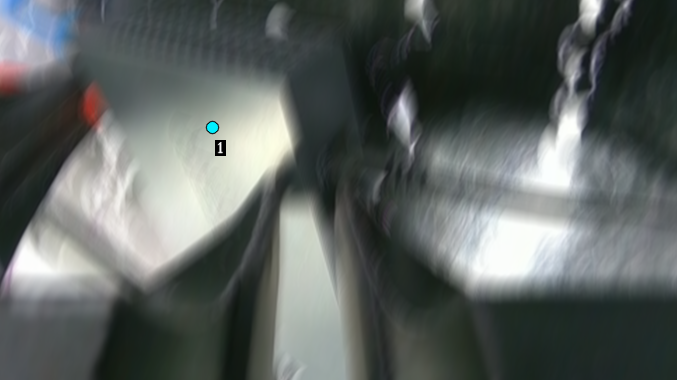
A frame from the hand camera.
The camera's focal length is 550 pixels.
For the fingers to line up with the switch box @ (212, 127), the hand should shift 3 cm left.
